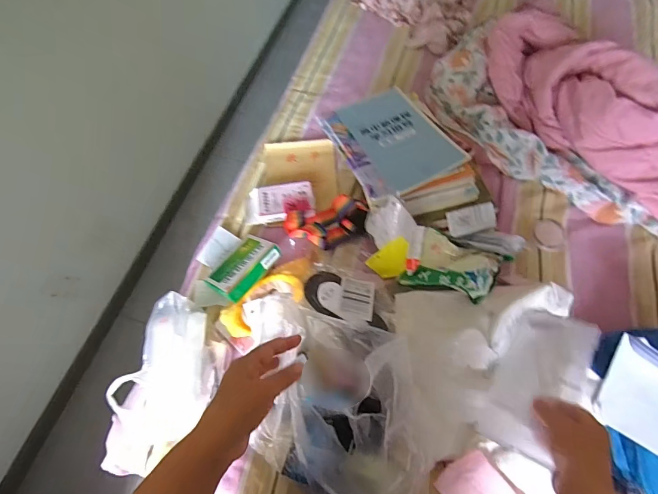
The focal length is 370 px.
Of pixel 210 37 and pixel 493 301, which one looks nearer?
pixel 493 301

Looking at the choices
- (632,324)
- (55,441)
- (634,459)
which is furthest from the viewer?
(55,441)

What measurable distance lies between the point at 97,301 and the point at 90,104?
0.704 m

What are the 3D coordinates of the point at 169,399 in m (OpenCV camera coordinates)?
(-0.328, 0.314, 0.754)

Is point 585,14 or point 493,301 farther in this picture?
point 585,14

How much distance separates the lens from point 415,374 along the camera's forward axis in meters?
0.672

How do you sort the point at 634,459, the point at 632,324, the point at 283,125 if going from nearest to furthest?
1. the point at 634,459
2. the point at 632,324
3. the point at 283,125

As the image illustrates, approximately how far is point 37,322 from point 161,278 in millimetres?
488

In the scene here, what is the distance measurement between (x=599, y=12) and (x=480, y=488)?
1565 millimetres

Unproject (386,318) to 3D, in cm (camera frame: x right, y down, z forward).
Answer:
(11.4, 14.2, 72.7)

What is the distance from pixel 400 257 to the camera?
0.781m

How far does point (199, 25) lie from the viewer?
1832 mm

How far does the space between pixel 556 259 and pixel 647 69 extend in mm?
450

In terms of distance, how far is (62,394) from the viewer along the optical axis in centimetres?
127.5

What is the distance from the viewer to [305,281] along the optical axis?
0.790 m

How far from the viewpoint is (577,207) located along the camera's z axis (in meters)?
0.876

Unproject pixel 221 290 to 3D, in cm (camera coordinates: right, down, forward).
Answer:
(-22.5, 9.1, 76.7)

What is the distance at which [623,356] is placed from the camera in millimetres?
597

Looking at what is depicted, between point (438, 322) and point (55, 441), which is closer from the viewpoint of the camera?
point (438, 322)

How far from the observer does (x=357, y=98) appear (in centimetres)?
105.8

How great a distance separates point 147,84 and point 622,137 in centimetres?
163.1

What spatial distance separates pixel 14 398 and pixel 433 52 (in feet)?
5.403

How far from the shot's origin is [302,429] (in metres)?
0.557
